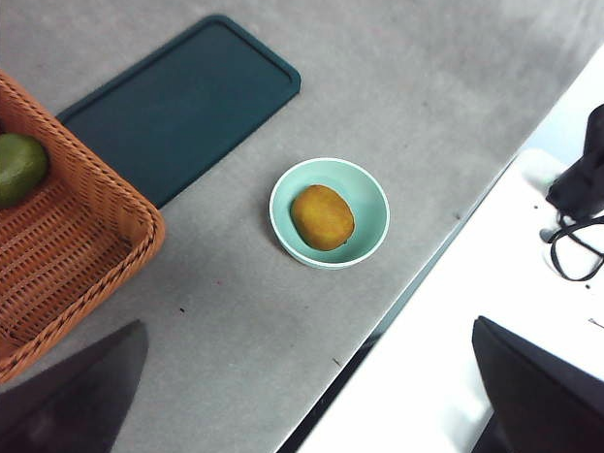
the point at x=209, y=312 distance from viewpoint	433 mm.
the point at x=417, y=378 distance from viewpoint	426 mm.
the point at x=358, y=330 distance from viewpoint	441 mm.
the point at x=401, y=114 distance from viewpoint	562 mm.
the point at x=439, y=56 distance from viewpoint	610 mm.
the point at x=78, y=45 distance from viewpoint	549 mm.
